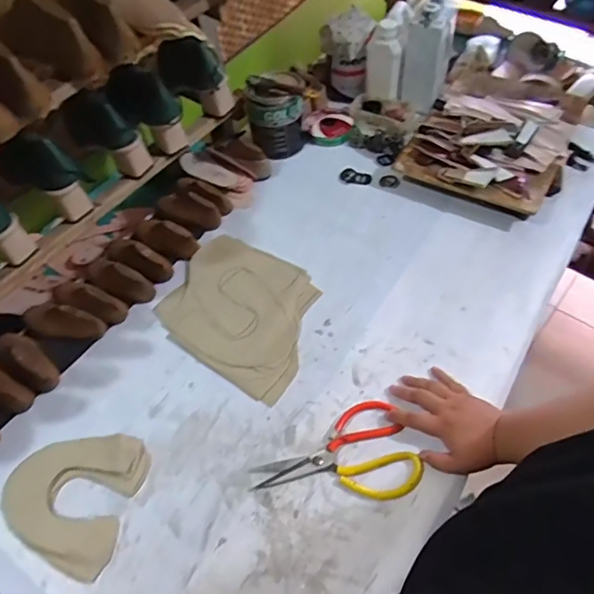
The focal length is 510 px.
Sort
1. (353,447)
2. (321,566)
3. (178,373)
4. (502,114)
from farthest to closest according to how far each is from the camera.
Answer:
1. (502,114)
2. (178,373)
3. (353,447)
4. (321,566)

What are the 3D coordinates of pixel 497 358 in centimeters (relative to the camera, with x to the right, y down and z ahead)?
(29.3, 9.0, 74.6)

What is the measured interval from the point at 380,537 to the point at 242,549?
16.7 cm

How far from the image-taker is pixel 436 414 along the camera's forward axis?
0.666 meters

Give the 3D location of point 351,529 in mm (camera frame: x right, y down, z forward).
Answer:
(65, 279, 613)

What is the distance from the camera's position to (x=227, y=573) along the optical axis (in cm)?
60.3

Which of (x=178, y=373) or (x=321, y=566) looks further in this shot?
(x=178, y=373)

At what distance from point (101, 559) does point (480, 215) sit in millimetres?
779

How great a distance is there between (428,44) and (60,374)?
2.907 feet

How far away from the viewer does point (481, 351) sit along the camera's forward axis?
755 mm

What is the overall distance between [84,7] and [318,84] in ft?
1.846

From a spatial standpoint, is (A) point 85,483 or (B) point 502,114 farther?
(B) point 502,114

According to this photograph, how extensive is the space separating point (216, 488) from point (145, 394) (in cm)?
17.9

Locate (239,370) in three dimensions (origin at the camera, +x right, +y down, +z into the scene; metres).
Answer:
(-0.085, 0.108, 0.756)

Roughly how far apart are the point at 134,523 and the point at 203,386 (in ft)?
0.657

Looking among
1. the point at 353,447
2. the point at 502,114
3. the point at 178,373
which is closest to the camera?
the point at 353,447

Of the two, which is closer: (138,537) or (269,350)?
(138,537)

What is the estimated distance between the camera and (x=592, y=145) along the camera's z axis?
97.7 centimetres

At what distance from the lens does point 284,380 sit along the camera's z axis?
0.746m

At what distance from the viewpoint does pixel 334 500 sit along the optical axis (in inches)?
25.25

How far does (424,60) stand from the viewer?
3.296 feet

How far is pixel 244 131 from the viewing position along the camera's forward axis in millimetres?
1040

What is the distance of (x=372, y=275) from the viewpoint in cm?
85.4
